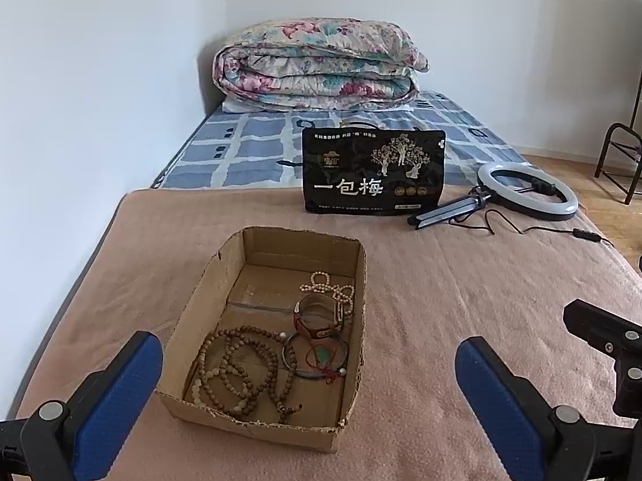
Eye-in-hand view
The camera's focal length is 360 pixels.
### whats closer to the camera the pink blanket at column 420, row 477 or the folded floral quilt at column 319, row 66
Format: JSON
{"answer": "pink blanket"}

### Which of the black printed bag or the shallow cardboard box is the shorter distance from the camera? Format: JSON
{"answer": "shallow cardboard box"}

### Estimate the actual length of the black printed bag. Measure in mm. Roughly is fine. Format: JSON
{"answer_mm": 234}

### Kindly provide the distance between the black printed bag at column 373, row 172 and the pink blanket. Measure in mm. Roughly is fine. Format: JSON
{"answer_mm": 448}

